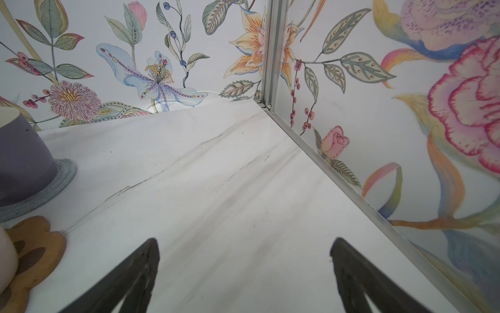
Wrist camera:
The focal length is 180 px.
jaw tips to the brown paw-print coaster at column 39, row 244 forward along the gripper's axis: 6.1 centimeters.
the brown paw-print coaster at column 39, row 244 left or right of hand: Left.
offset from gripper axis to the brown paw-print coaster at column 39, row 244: Left by 21.2 centimeters / down by 7.9 centimeters.
